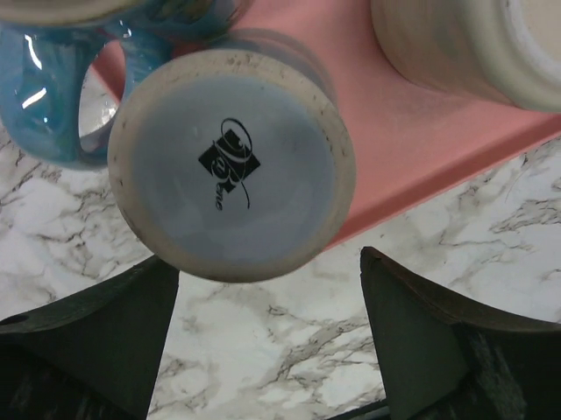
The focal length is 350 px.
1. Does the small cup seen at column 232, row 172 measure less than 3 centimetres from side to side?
nope
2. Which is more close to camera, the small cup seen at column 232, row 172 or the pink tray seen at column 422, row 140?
the small cup
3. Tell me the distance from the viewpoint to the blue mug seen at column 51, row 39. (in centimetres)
approximately 7.4 centimetres
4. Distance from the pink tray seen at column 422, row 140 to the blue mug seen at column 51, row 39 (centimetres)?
approximately 16.7 centimetres
